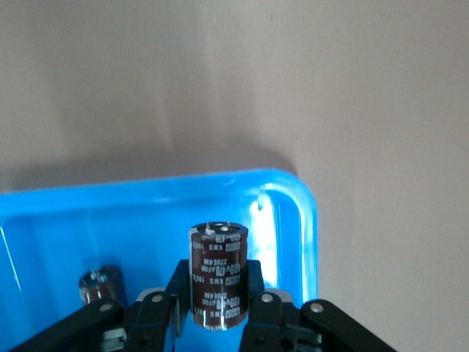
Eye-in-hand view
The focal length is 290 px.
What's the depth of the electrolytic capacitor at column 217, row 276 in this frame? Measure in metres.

0.127

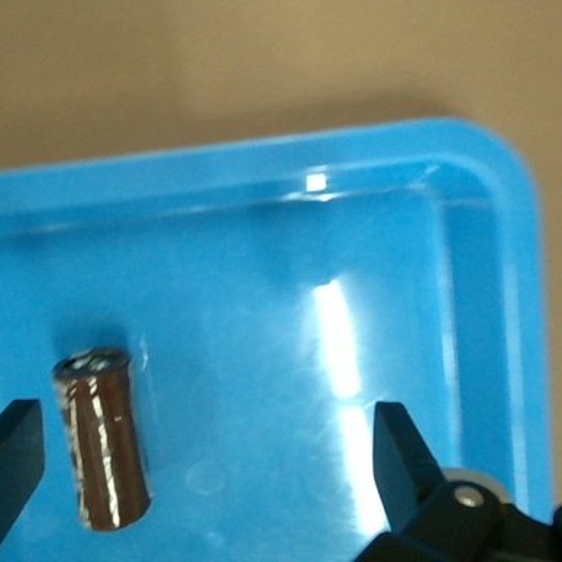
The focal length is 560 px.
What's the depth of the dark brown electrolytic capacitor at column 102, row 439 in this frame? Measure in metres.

0.203

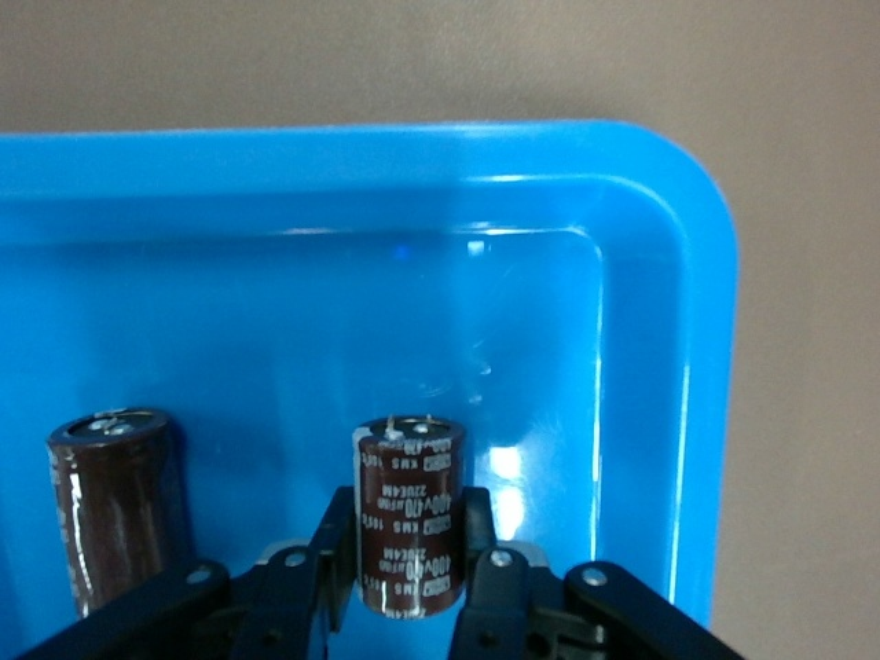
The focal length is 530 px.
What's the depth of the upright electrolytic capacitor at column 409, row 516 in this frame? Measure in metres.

0.128

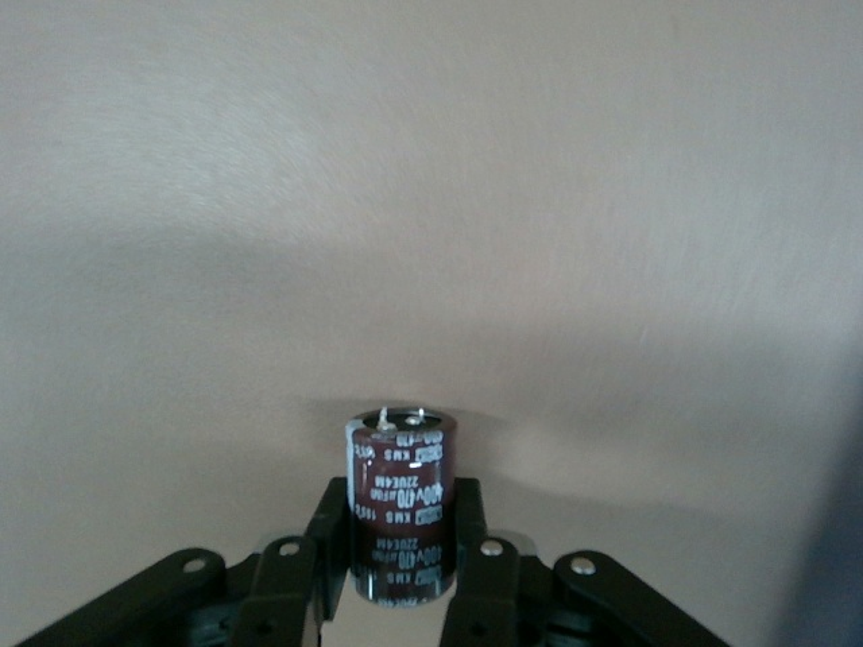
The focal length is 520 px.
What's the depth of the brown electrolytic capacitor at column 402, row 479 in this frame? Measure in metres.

0.128

